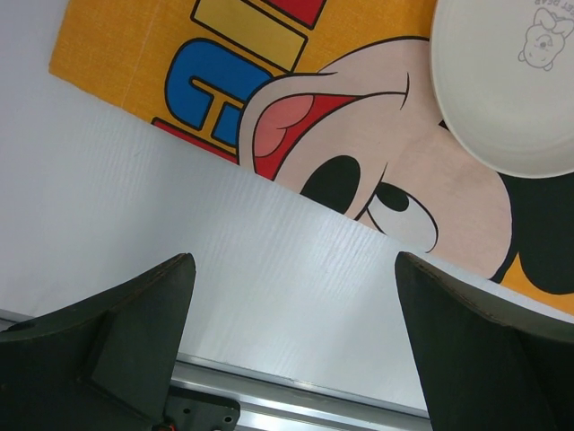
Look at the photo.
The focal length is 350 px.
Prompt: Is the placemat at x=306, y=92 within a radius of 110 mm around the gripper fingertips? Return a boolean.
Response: False

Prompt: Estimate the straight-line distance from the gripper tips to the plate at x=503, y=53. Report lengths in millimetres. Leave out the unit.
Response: 225

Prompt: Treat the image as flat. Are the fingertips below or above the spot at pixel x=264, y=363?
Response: Above

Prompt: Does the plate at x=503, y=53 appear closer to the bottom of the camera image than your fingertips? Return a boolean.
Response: False

